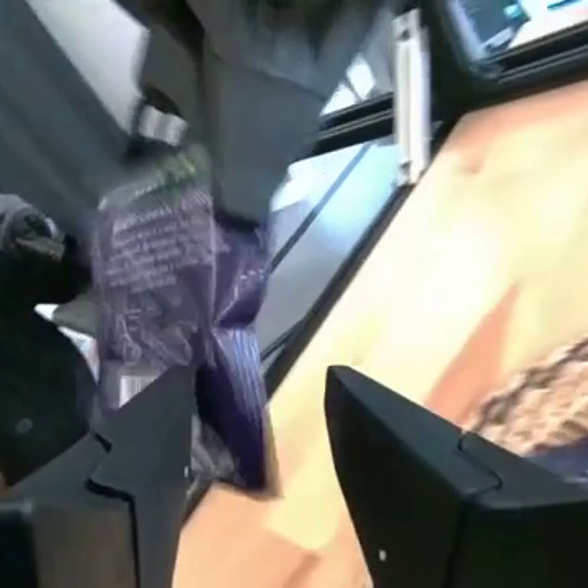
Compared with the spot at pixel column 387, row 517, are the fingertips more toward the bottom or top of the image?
Top.

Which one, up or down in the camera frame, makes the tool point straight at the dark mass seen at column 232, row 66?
Up.

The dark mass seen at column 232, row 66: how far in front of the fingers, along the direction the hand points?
37 mm.

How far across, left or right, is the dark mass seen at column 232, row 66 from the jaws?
7 mm left.

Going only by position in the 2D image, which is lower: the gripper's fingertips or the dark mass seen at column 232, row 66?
The gripper's fingertips.

